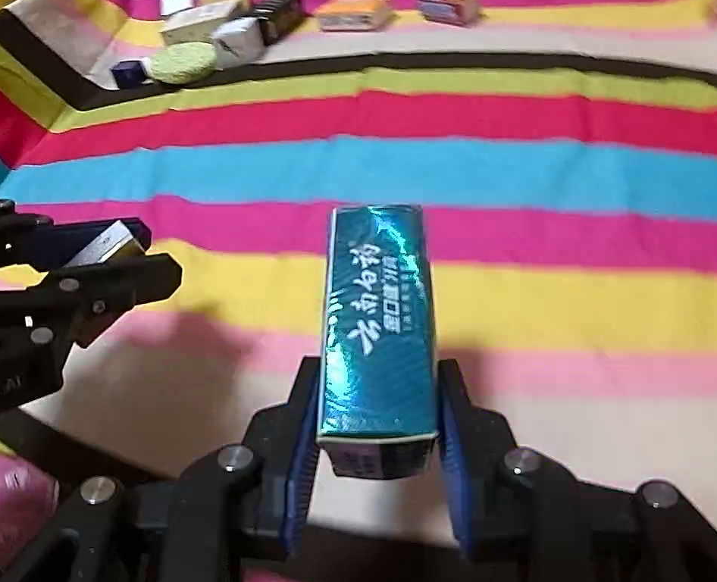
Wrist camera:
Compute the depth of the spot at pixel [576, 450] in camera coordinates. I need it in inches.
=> The spot at pixel [576, 450] sits about 6.1 in away.
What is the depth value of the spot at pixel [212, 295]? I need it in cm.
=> Looks like 23.6 cm.
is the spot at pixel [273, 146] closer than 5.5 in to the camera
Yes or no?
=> no
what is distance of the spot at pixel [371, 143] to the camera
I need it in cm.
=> I'd estimate 29.8 cm.
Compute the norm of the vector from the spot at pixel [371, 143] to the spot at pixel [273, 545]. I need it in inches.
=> roughly 10.5 in
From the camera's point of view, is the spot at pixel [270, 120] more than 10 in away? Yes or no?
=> yes
